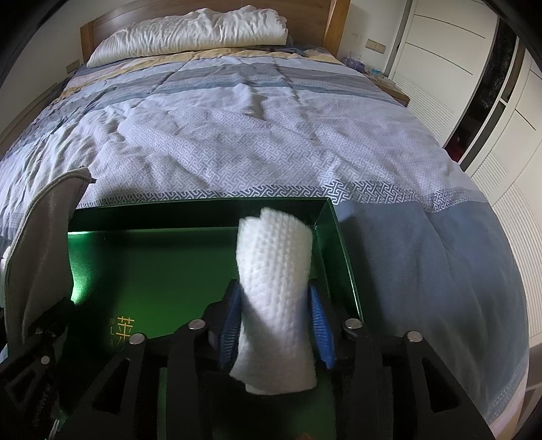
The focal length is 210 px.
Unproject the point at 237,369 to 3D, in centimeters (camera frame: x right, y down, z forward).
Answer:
(-2.0, 7.4, 9.6)

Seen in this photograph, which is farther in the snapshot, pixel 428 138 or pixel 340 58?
pixel 340 58

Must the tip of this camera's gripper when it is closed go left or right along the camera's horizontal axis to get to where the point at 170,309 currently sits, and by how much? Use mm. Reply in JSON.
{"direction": "left", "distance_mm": 69}

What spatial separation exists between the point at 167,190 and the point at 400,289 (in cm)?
21.2

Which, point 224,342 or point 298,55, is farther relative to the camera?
point 298,55

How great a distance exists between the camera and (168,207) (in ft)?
0.433

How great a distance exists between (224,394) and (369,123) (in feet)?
1.272

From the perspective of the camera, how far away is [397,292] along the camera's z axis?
135 mm

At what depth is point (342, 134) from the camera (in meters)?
0.258

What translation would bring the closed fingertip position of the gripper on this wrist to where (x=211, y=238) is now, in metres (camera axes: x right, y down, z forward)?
(-0.047, -0.032, 0.020)

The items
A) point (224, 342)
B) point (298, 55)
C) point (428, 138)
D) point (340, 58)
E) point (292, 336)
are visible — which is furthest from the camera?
point (340, 58)

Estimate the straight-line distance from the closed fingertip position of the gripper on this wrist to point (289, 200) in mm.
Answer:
59

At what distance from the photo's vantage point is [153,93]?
0.330 metres

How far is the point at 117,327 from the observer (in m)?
0.103

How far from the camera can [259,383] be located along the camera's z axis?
91mm

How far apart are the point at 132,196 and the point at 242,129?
0.146 metres

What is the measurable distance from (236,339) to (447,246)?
22.4 cm

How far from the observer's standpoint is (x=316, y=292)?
10.4 cm

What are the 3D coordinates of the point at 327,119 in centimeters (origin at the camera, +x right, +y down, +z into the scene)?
(7.8, -16.9, 28.0)

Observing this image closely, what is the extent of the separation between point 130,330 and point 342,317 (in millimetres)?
129

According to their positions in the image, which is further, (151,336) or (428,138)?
(428,138)

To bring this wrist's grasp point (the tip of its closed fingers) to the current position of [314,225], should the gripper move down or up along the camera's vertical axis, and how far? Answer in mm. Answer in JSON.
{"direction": "up", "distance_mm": 42}

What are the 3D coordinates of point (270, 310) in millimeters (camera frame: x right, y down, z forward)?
(-2, 39, 102)

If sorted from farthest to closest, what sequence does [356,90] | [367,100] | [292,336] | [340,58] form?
[340,58] → [356,90] → [367,100] → [292,336]

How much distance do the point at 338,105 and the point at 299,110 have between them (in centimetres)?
9.9

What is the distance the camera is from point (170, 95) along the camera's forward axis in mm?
314

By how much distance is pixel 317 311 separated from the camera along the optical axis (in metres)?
0.094
